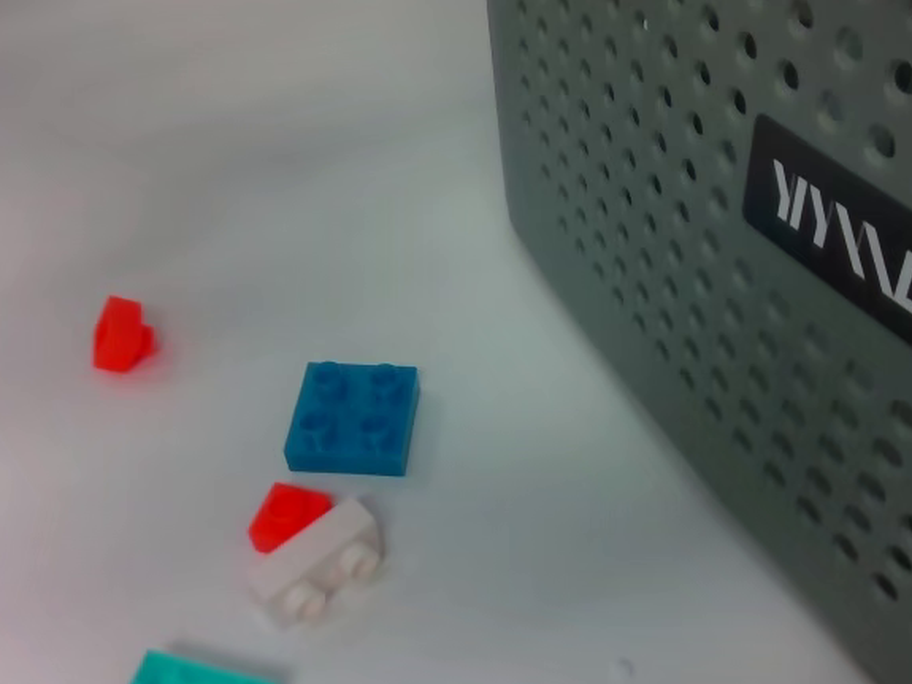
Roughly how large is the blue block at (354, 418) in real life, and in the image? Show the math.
True size ≈ 3.1 cm
Edges: (294, 415), (413, 421)
Apparent size = √((413 - 294)² + (421 - 415)²) = 119 px
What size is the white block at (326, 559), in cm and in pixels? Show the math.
True size ≈ 3.1 cm
Edges: (264, 607), (375, 522)
Apparent size = √((375 - 264)² + (607 - 522)²) = 140 px
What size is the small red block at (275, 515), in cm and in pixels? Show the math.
True size ≈ 1.8 cm
Edges: (250, 534), (311, 490)
Apparent size = √((311 - 250)² + (534 - 490)²) = 75 px
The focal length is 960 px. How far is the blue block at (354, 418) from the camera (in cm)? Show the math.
Distance = focal length · true size / apparent size = 960 · 3.1 / 119 = 25.0 cm
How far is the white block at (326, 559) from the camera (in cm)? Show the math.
Distance = focal length · true size / apparent size = 960 · 3.1 / 140 = 21.3 cm
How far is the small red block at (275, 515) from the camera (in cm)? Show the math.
Distance = focal length · true size / apparent size = 960 · 1.8 / 75 = 23.0 cm
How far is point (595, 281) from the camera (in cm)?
23.6
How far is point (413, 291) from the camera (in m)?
0.30
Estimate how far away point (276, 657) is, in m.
0.22
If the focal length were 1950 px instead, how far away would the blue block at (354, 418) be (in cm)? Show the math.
Distance = focal length · true size / apparent size = 1950 · 3.1 / 119 = 50.8 cm
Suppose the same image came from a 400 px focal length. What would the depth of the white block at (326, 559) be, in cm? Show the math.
Distance = focal length · true size / apparent size = 400 · 3.1 / 140 = 8.9 cm
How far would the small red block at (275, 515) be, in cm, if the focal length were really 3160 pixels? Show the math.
Distance = focal length · true size / apparent size = 3160 · 1.8 / 75 = 75.8 cm
